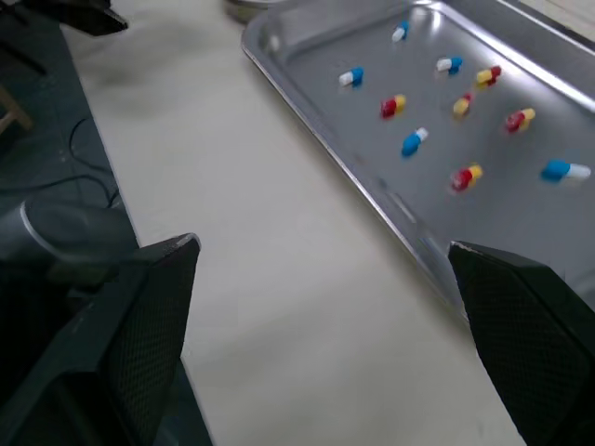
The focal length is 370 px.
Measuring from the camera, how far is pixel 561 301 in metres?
0.065

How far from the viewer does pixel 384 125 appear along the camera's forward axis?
0.248 meters

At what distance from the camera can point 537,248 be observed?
19.6cm

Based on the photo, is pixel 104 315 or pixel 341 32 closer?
pixel 104 315

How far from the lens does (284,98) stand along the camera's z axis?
236 millimetres

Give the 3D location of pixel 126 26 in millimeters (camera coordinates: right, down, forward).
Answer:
(-114, -133, 239)

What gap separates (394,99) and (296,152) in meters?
0.082

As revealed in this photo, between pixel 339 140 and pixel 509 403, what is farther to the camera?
pixel 339 140

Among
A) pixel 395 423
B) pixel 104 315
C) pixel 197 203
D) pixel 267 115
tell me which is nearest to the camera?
pixel 104 315

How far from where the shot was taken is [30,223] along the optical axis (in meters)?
0.366

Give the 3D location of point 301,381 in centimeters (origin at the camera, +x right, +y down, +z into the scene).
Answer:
(0.2, 7.1, 16.4)

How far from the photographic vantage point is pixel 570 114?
0.254 metres

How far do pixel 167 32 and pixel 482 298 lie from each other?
345 mm

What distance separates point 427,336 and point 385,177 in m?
0.098

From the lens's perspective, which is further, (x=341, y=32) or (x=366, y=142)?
(x=341, y=32)

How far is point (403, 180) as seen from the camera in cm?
22.2

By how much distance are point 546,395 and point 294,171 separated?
18.3 cm

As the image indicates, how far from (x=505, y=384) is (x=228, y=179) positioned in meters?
0.187

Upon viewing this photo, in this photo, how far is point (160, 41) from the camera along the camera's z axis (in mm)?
314

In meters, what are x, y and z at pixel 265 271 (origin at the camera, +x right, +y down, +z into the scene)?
(-0.017, 0.025, 0.194)

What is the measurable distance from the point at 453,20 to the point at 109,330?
36.1 centimetres

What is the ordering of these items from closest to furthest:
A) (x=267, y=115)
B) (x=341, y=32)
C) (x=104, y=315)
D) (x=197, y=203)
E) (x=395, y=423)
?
(x=104, y=315)
(x=395, y=423)
(x=197, y=203)
(x=267, y=115)
(x=341, y=32)

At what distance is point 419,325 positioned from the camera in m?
0.175
